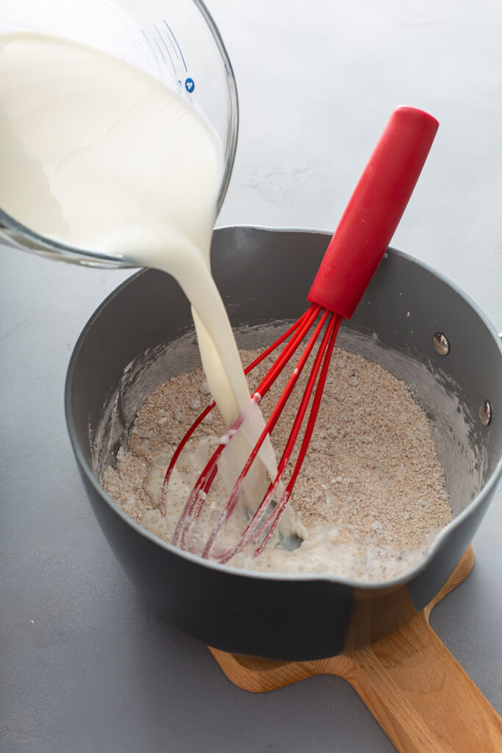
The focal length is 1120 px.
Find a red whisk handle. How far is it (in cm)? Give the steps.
Location: (374, 211)
Endpoints: (328, 309), (420, 110)
Size in the image = sqrt((420 - 328)^2 + (309 - 110)^2) = 219 px
Real size ≈ 9.6 cm
Depth = focal length * real size / size in the image = 1120 * 9.6 / 219 = 49.1 cm
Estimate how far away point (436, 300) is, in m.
0.507
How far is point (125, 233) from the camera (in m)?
0.425
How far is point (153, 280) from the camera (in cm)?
51.7
